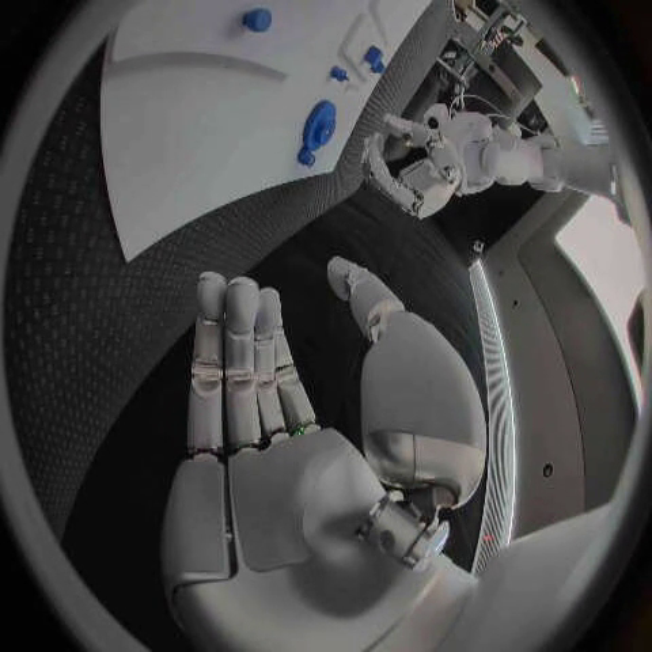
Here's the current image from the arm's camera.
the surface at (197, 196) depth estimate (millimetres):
128
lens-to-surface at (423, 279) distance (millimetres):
1354
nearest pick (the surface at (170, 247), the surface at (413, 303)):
surface at (170, 247)
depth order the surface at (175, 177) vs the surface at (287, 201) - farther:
surface at (287, 201)
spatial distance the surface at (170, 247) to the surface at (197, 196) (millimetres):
51
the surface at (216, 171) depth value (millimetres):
129
